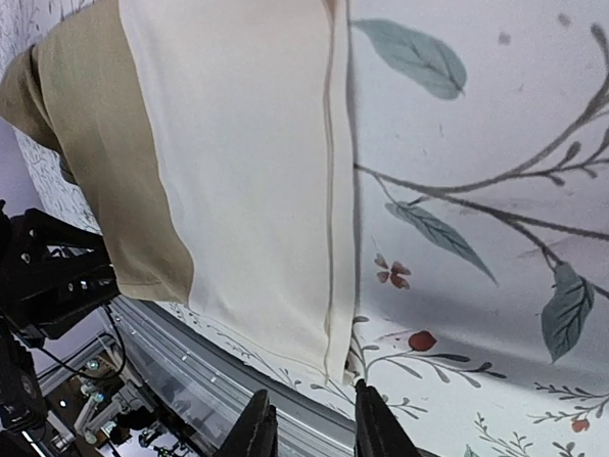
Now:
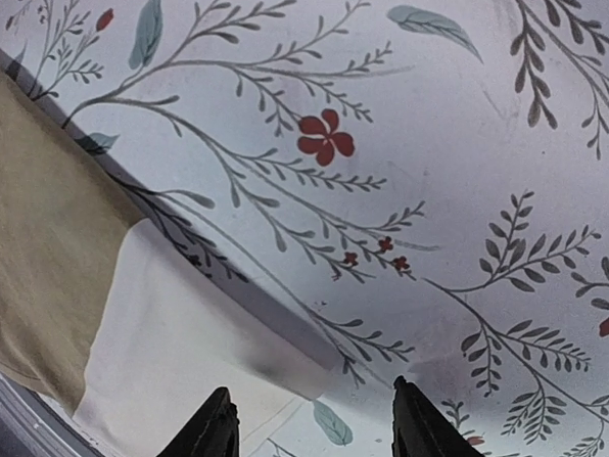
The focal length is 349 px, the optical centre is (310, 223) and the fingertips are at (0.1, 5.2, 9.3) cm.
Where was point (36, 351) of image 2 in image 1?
[148, 246]
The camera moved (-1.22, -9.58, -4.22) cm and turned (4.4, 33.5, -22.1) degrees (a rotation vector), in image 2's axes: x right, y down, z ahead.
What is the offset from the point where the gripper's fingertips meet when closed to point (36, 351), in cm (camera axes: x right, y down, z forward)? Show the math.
Match in image 1: (148, 246)
Lens distortion: too large to triangulate
Depth ~ 13.9 cm
Right of the camera ~ -14.8 cm
Down from the camera ~ 6.9 cm
From the fingertips = (right, down, depth) - fingertips = (-14.8, 6.9, 13.9) - (0.1, 5.2, 9.3) = (-14.9, 1.7, 4.6) cm
Between the fingers? no
